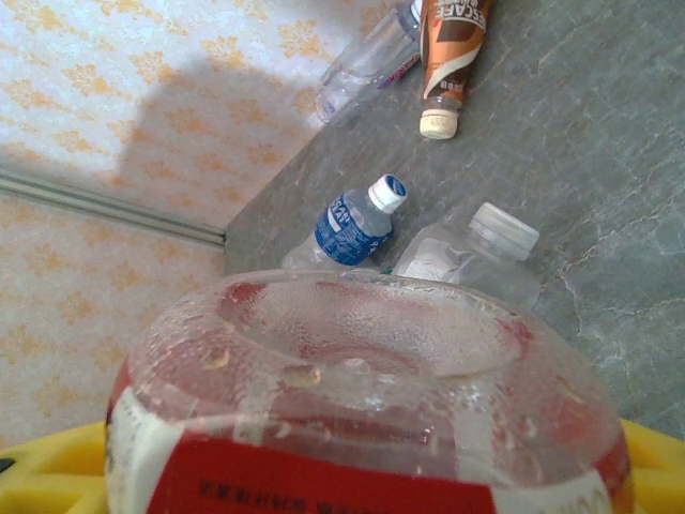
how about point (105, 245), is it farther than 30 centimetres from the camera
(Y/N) Y
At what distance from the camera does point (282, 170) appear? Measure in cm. 67.6 centimetres
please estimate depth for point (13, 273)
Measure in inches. 26.0 inches
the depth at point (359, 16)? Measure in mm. 457 millimetres
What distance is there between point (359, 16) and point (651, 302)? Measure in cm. 39.9 centimetres
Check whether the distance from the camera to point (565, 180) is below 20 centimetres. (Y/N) N
